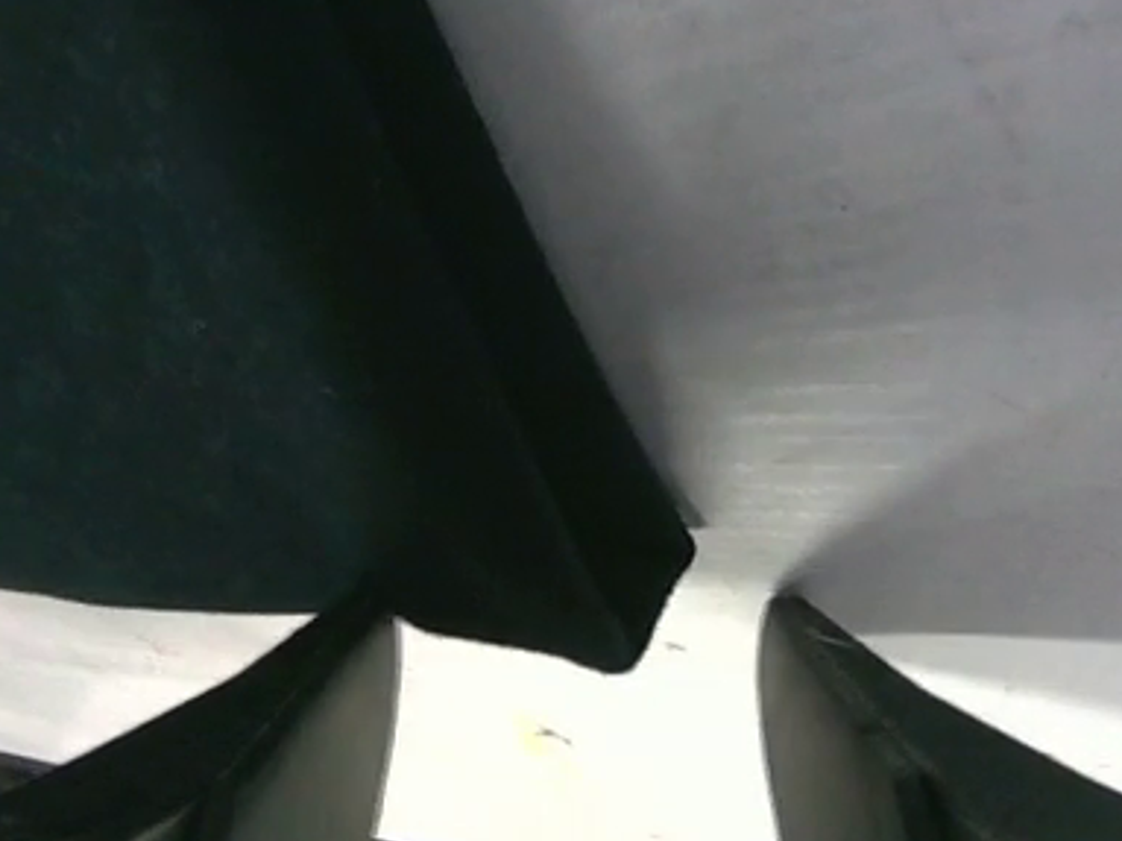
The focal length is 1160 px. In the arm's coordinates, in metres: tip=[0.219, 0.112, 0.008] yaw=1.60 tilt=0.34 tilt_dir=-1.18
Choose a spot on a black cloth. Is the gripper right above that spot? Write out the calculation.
Black cloth: at (109, 271)
Spot straight below the gripper: (577, 615)
Gap right in the picture ≈ -0.051 m
Gap up in the picture ≈ 0.046 m
Picture right, in the arm's axes = (cos(yaw), sin(yaw)) = (cos(1.60), sin(1.60)) = (-0.029, 1.000)
Picture up, in the arm's axes = (-sin(yaw), cos(yaw)) = (-1.000, -0.029)
Move = gap right · picture right + gap up · picture up = -0.051 · (-0.029, 1.000) + 0.046 · (-1.000, -0.029) = (-0.045, -0.052) m
New position = tip + move = (0.219, 0.112) + (-0.045, -0.052) = (0.174, 0.060) m
Length of the move = √((-0.045)² + (-0.052)²) = 0.069 m
Lined up (within 0.02 m)? 0.069 ≥ 0.02, so no
